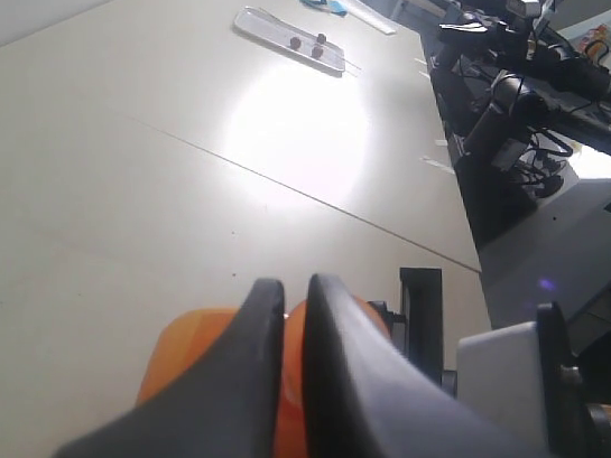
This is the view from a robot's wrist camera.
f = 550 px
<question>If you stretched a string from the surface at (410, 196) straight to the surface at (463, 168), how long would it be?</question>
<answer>30.1cm</answer>
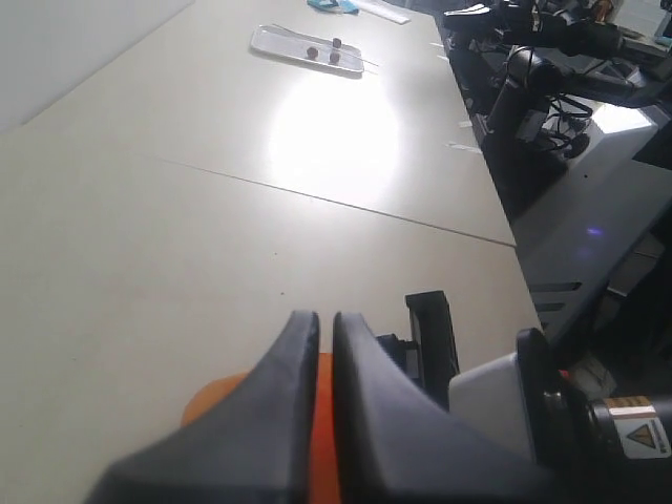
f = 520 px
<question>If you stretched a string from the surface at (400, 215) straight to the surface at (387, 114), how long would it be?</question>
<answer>39.9cm</answer>
